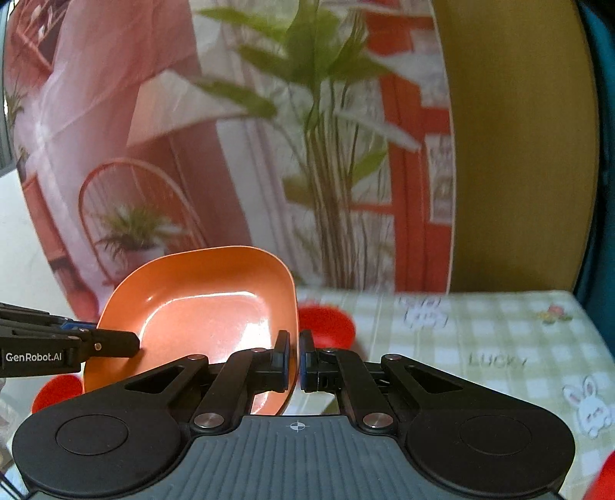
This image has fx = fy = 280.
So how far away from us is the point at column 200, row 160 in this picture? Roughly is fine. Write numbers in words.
Five hundred millimetres
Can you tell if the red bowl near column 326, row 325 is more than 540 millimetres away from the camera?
No
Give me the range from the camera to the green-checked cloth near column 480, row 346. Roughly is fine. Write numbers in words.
Three hundred forty-four millimetres
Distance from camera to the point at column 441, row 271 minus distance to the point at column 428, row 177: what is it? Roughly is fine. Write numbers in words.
Seventy-two millimetres
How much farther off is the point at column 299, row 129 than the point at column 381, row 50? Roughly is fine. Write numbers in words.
One hundred four millimetres
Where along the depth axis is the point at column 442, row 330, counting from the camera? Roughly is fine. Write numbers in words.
Three hundred ninety-five millimetres
